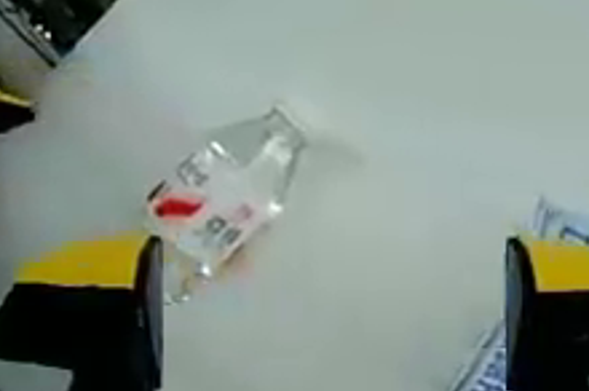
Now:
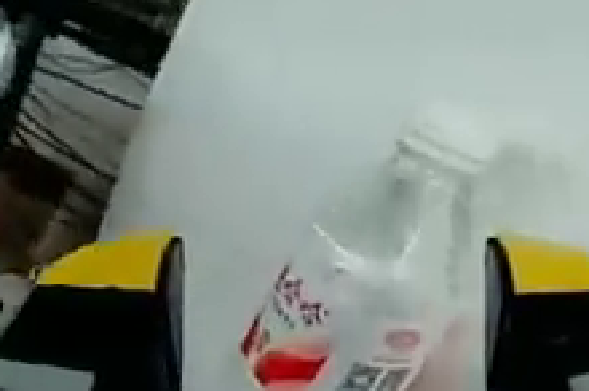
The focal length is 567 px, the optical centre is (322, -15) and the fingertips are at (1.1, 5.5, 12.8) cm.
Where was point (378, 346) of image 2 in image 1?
[230, 211]
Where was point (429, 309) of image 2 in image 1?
[264, 201]
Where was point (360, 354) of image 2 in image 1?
[219, 211]
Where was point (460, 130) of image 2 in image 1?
[307, 115]
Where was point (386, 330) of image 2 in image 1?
[237, 203]
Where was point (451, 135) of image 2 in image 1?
[302, 115]
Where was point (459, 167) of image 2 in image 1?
[304, 134]
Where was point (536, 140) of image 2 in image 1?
[345, 139]
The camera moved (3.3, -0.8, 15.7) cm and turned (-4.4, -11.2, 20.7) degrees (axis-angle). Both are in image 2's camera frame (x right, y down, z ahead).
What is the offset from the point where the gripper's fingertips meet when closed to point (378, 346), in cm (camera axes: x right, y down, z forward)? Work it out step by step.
Same point in image 1: (230, 211)
Lens distortion: too large to triangulate
Depth by eye ≈ 14.3 cm
Right of the camera ≈ 1.7 cm
Down from the camera ≈ 10.8 cm
Offset = (right, down, depth) − fingertips = (1.7, 10.8, 14.3) − (1.1, 5.5, 12.8) = (0.6, 5.3, 1.5) cm
If I closed now, would that point be between the fingertips? no
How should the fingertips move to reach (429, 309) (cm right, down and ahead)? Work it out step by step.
Same point in image 1: (264, 201)
Lens distortion: too large to triangulate
Depth by eye ≈ 15.2 cm
Right of the camera ≈ 3.3 cm
Down from the camera ≈ 10.0 cm
Offset = (right, down, depth) − fingertips = (3.3, 10.0, 15.2) − (1.1, 5.5, 12.8) = (2.2, 4.5, 2.4) cm
If I closed now, would that point be between the fingertips? no
